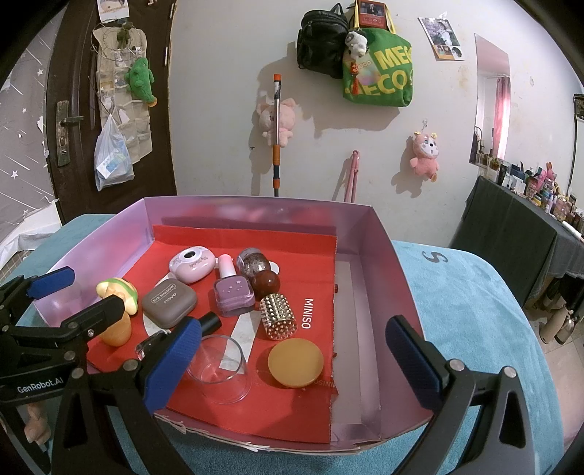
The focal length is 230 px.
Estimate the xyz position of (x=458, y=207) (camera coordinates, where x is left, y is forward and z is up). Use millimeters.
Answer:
(-1002, 1054, 275)

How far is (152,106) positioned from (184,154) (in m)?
0.393

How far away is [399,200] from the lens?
43.66 inches

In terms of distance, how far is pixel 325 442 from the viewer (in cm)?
9.9

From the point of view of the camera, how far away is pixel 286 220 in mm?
259

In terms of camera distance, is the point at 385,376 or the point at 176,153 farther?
the point at 176,153

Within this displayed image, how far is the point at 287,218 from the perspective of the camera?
0.257 m

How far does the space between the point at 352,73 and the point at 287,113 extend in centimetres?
35.5

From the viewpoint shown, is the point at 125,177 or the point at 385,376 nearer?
the point at 385,376

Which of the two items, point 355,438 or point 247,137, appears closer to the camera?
point 355,438

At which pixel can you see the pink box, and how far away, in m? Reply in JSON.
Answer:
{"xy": [380, 251], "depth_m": 0.191}

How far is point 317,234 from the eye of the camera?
0.263 meters

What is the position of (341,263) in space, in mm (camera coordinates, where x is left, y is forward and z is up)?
(-58, 261, -12)

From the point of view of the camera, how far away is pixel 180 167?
1.183m

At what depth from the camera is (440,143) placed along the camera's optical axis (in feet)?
2.902

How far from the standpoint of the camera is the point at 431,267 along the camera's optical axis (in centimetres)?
25.7

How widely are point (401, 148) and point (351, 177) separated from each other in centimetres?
31.6

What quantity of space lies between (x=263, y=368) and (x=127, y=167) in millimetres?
971
